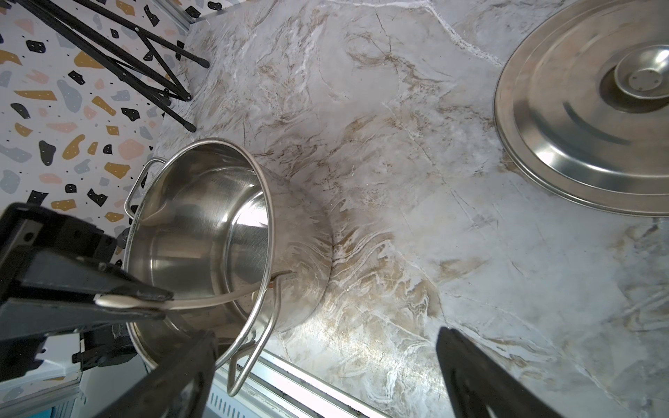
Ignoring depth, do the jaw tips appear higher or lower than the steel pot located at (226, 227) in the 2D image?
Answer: lower
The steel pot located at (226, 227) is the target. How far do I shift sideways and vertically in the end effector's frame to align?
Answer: 20.6 centimetres left; 15.0 centimetres down
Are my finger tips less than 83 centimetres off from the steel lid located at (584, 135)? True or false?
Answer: true
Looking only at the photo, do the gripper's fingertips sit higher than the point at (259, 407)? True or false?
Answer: true
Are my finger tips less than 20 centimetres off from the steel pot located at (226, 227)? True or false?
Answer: false
